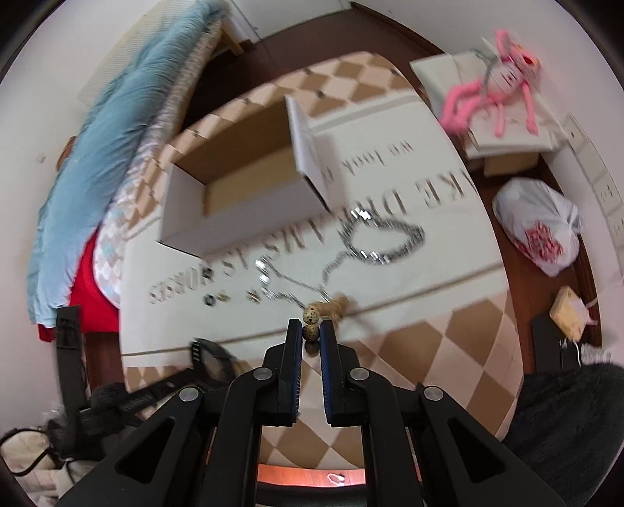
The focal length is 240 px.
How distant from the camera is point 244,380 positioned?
7.2cm

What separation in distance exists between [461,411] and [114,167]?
2.250 ft

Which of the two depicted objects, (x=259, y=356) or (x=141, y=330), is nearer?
(x=259, y=356)

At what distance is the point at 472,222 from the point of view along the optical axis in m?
0.18

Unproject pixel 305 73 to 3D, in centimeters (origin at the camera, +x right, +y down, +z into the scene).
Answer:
(-0.8, -33.1, 31.7)

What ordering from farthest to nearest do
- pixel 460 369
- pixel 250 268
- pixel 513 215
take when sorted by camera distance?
pixel 513 215 → pixel 250 268 → pixel 460 369

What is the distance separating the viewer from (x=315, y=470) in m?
0.18

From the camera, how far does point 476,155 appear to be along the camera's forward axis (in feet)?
1.43

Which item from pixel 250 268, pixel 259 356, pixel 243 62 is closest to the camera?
pixel 259 356

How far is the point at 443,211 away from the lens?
0.20m

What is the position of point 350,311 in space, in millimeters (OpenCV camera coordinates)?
(36, 41, 209)

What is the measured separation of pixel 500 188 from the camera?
1.776ft

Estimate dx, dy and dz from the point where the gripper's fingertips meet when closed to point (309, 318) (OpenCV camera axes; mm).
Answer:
(-2, -7, 1)

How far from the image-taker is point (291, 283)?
235 millimetres

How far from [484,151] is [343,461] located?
652mm

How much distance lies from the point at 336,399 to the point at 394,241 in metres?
0.17

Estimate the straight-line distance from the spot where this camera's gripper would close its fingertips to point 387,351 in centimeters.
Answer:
9.6

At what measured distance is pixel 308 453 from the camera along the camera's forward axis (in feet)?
0.61

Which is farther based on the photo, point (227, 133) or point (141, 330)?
point (141, 330)

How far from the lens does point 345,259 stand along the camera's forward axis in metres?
0.22

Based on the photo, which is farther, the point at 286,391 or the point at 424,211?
the point at 424,211

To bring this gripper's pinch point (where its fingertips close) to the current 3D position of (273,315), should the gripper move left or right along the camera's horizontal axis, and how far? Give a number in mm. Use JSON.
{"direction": "left", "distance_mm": 38}

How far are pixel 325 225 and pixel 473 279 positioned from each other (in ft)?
0.50

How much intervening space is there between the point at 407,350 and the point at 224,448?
0.18 meters

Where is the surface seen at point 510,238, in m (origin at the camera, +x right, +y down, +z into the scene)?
(0.541, -0.074, 0.481)

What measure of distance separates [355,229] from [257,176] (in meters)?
0.15

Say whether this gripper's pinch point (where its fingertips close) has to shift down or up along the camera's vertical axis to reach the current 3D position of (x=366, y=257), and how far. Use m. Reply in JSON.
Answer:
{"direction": "up", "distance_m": 0.044}
